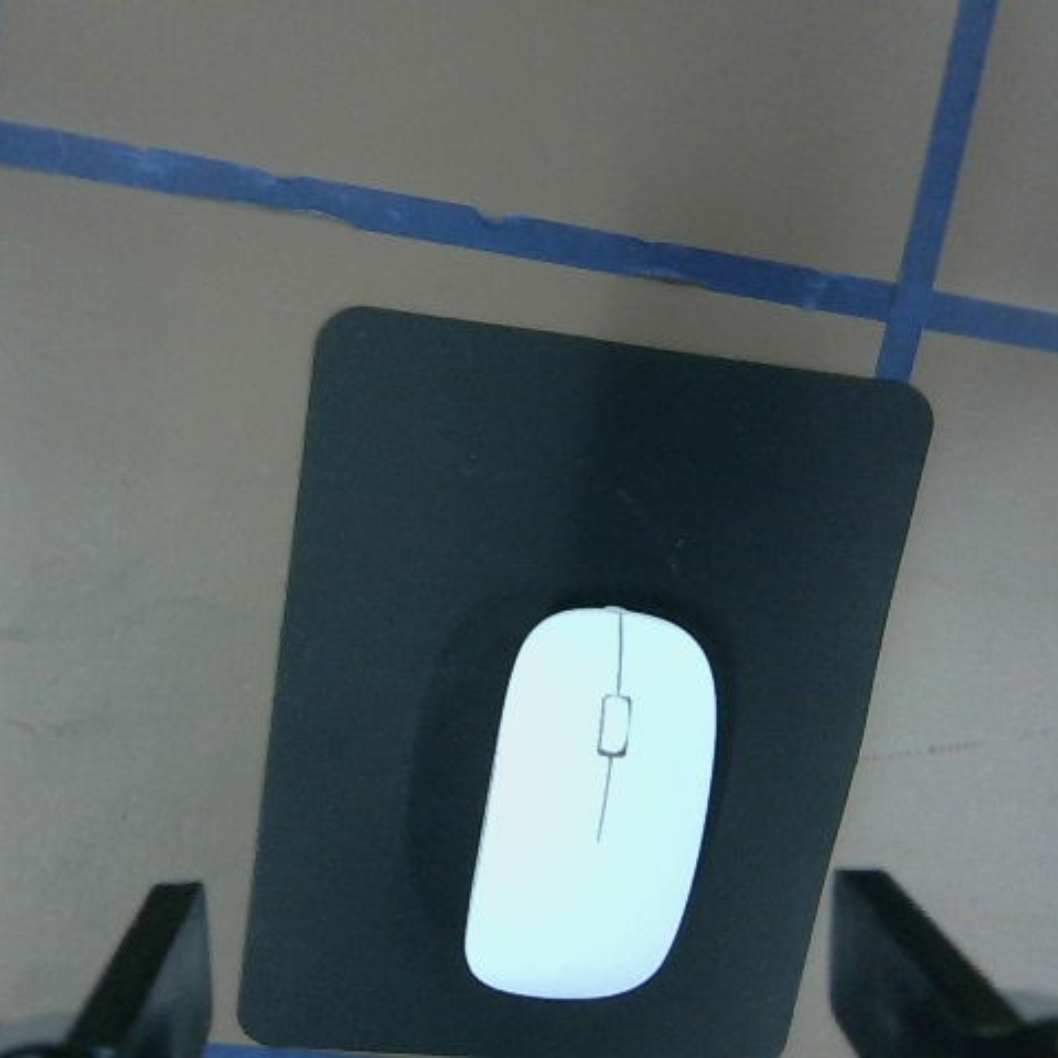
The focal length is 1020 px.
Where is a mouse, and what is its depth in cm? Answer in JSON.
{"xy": [605, 739], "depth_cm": 27.2}
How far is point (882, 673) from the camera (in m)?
0.287
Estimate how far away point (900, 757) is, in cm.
29.3
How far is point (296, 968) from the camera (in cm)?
28.8
